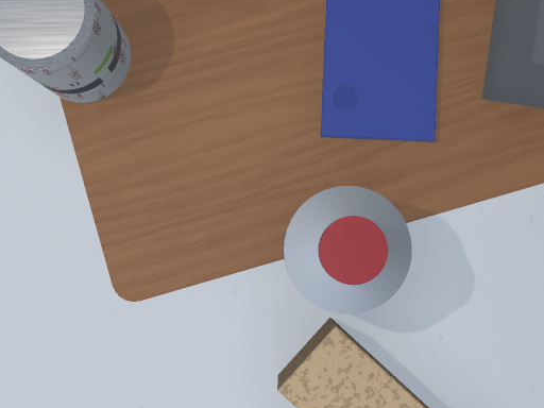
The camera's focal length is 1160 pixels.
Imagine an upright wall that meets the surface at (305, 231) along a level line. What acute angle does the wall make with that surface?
about 31°
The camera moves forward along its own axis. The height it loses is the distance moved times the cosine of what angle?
about 2°
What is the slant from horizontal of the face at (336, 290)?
about 59°
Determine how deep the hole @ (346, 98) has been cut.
about 4 millimetres
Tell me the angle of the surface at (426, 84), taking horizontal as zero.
about 0°
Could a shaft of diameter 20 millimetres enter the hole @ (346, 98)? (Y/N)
N
